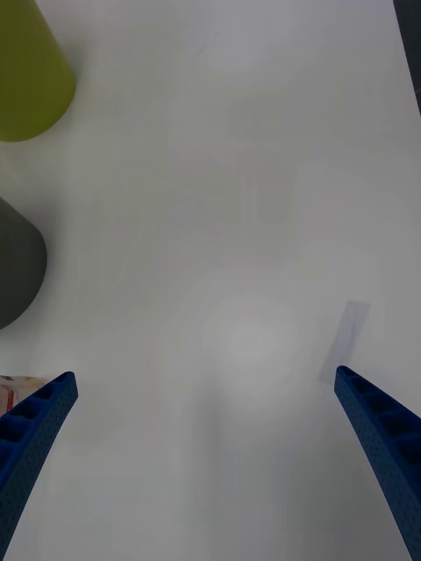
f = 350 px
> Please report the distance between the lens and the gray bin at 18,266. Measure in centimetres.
36.5
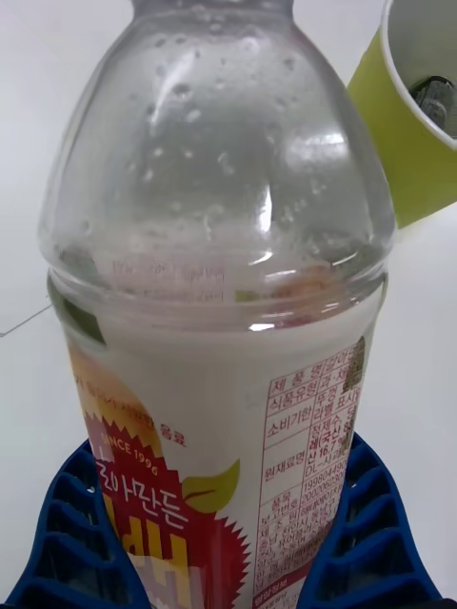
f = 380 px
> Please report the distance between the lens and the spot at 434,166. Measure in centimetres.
32.7
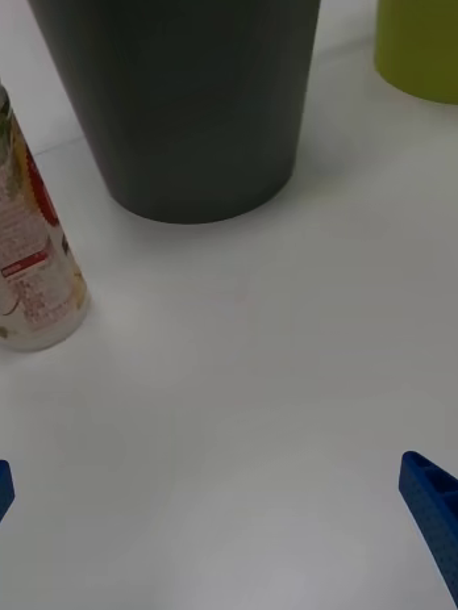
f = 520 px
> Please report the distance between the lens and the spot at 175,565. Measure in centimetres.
23.4
